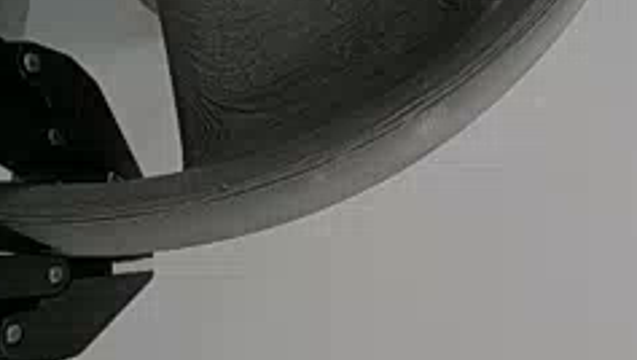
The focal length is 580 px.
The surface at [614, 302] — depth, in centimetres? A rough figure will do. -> Approximately 38 centimetres.
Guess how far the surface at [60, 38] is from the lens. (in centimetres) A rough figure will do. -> Approximately 38 centimetres.
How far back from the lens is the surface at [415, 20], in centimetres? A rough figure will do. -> Approximately 13 centimetres.
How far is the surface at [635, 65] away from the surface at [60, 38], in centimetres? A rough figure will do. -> Approximately 37 centimetres.
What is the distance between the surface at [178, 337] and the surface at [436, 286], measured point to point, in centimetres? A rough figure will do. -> Approximately 17 centimetres.
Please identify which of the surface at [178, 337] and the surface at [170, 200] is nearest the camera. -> The surface at [170, 200].
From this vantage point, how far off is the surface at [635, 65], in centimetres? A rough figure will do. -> Approximately 38 centimetres.
